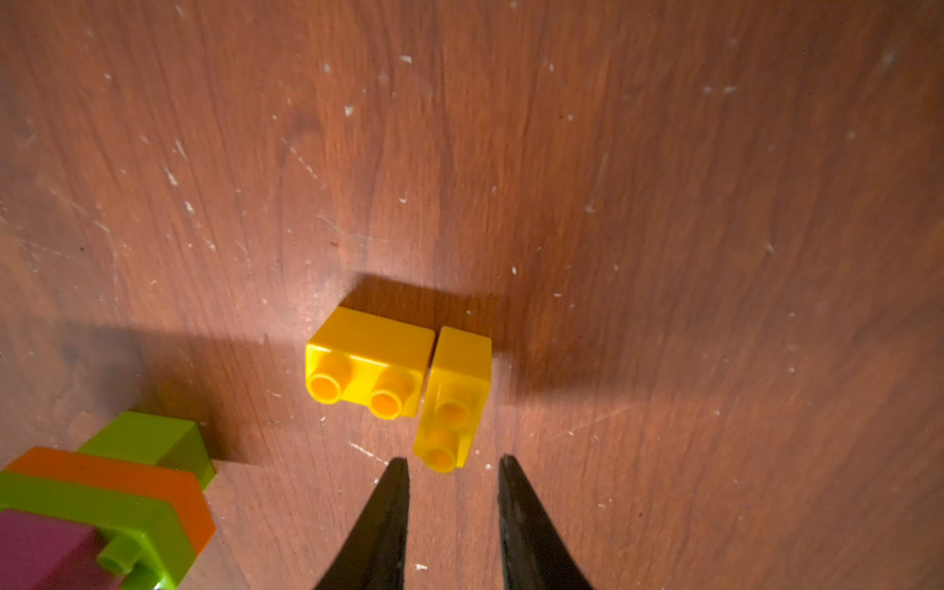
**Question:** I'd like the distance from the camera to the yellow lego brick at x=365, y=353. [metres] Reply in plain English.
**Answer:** In this image, the depth of the yellow lego brick at x=365, y=353 is roughly 0.083 metres.

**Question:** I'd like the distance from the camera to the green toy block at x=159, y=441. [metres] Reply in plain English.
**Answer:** In this image, the depth of the green toy block at x=159, y=441 is roughly 0.122 metres.

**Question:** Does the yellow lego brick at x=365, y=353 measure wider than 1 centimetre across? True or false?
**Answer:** true

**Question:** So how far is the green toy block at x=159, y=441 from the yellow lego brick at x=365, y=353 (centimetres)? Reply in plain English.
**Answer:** Going straight from the green toy block at x=159, y=441 to the yellow lego brick at x=365, y=353 covers 10.2 centimetres.

